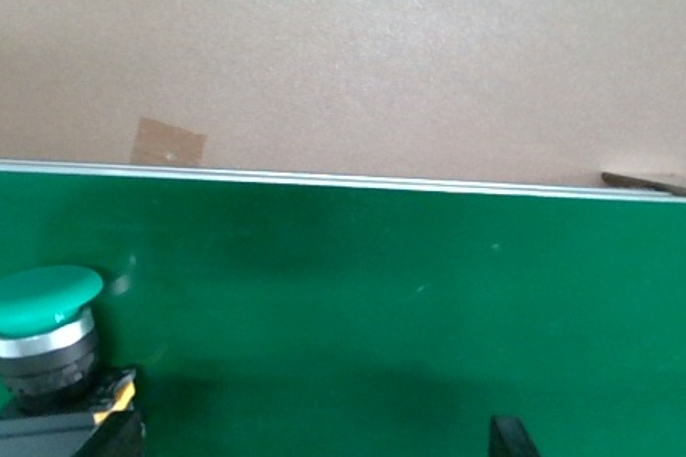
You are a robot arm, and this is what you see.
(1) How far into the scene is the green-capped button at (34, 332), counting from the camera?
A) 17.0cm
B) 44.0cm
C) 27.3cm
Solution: A
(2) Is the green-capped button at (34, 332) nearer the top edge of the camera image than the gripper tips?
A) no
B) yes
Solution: B
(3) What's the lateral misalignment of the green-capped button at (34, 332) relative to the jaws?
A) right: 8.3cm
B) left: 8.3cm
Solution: B
